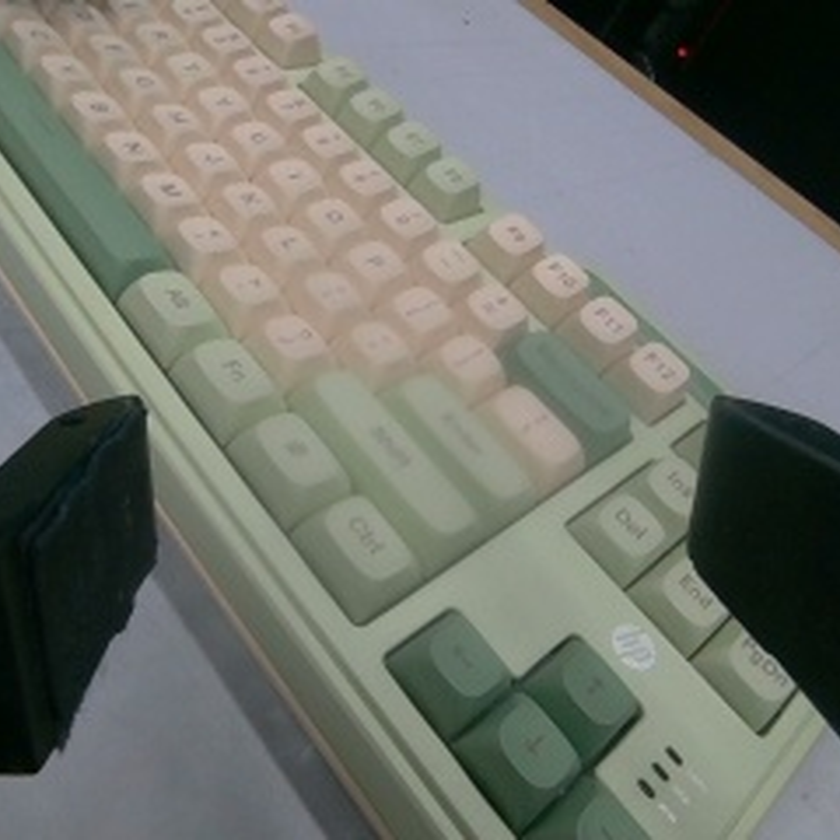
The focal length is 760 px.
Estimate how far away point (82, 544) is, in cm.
7.6
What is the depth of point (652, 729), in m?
0.148
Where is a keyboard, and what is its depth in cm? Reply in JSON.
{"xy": [428, 404], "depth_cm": 17.6}
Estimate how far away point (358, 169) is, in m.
0.223
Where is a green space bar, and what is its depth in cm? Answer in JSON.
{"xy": [103, 229], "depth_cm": 18.1}
